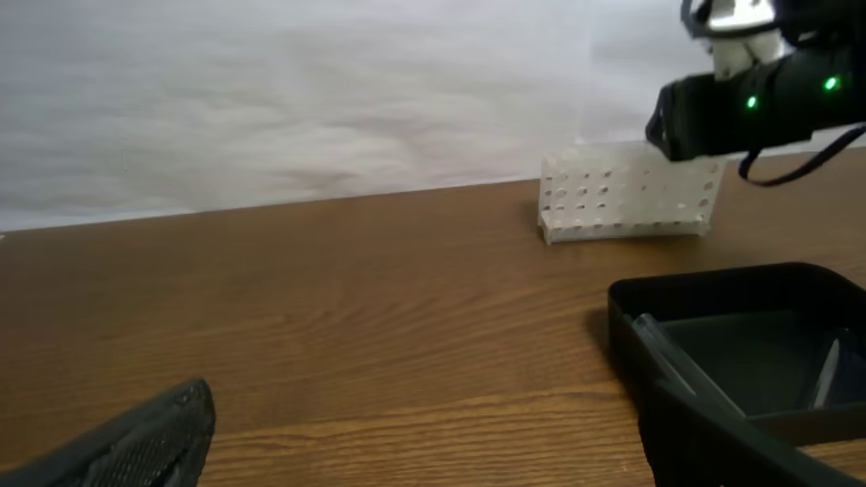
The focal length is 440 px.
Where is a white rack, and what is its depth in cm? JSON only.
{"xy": [617, 194], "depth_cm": 46.4}
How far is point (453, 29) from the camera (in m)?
0.540
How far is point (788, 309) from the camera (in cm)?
35.9
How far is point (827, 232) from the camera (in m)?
0.472
